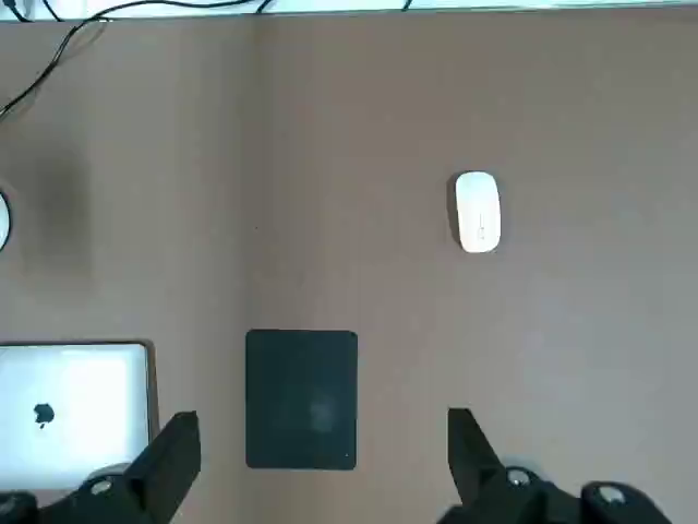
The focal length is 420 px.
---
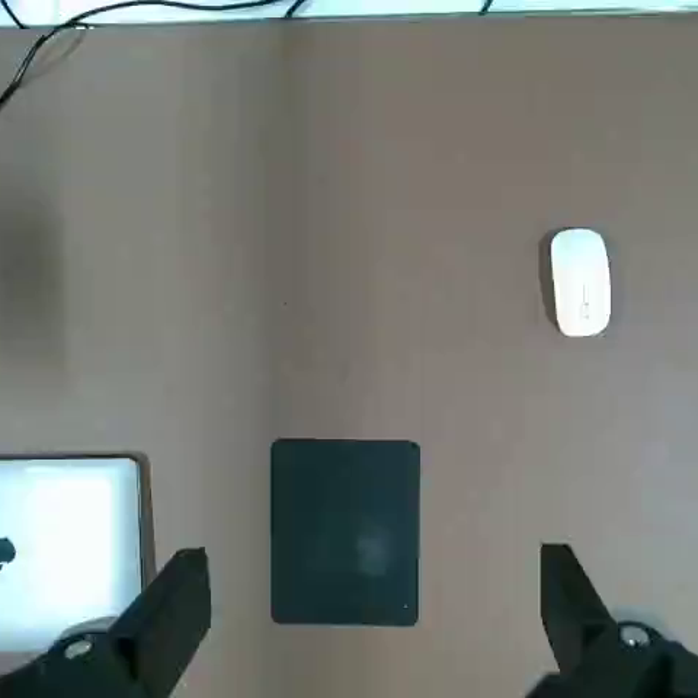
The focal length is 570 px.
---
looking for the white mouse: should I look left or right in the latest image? right
